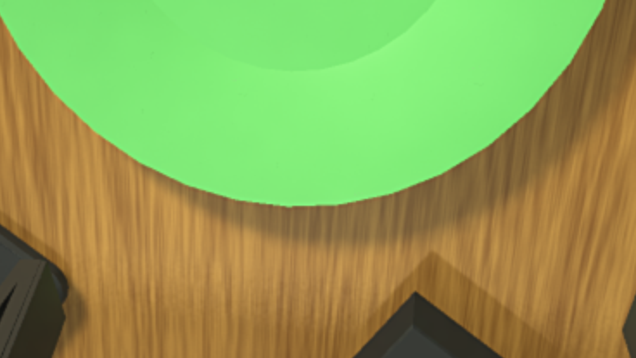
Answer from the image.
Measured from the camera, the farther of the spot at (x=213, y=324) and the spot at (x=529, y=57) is the spot at (x=213, y=324).
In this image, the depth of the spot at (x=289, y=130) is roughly 261 mm.
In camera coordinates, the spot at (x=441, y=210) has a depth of 273 mm.
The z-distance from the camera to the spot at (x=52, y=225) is 296 mm.
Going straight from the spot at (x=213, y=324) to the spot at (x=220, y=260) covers 27 mm.
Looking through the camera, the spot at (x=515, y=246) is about 273 mm away.
